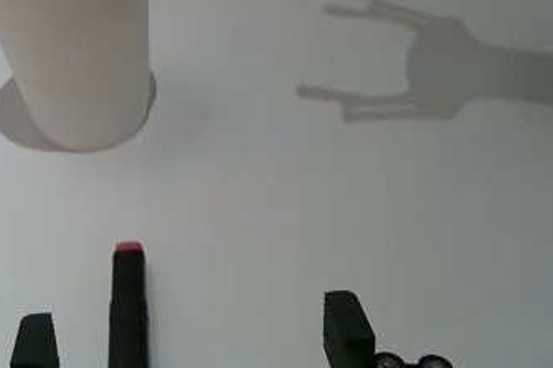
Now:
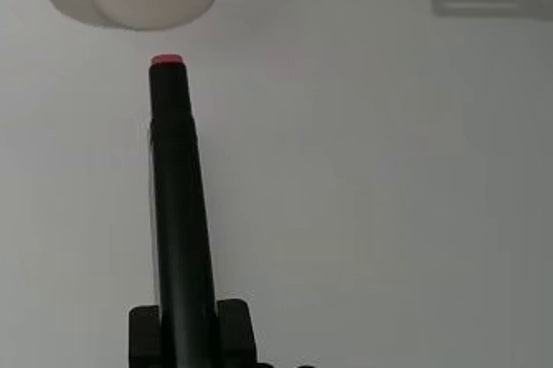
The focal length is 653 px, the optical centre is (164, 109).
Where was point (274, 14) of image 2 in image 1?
[202, 129]
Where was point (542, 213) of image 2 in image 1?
[441, 305]
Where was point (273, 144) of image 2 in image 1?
[201, 256]
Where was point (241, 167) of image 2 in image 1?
[173, 281]
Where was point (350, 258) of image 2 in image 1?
[272, 361]
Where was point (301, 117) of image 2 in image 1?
[226, 229]
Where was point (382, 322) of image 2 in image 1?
out of view
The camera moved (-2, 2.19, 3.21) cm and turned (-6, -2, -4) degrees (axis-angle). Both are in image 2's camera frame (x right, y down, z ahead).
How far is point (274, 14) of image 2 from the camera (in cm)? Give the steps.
Same point in image 1: (202, 129)
Lens distortion: small
Without the rotation = (202, 129) rotated by (6, 2, 4) degrees = (226, 64)
Parallax in y = 64 - 14 = 50 px
Pixels from centre = 64 - 109 = -45 px
Depth = (focal length · move down - pixels from centre · move ahead) / parallax = (653 · 2.19 - (-45) · 3.21) / 50 = (1430.07 - (-144.45)) / 50 = 1574.52 / 50 = 31.5 cm
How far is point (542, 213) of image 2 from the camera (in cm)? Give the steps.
Same point in image 1: (441, 305)
Lens distortion: small
Without the rotation = (441, 305) rotated by (6, 2, 4) degrees = (448, 254)
Parallax in x = 448 - 542 = -94 px
Pixels from centre = 448 - 164 = 284 px
Depth = (focal length · move right - pixels from centre · move ahead) / parallax = (653 · (-2) - 284 · 3.21) / (-94) = (-1306 - 911.64) / (-94) = -2217.64 / (-94) = 23.6 cm
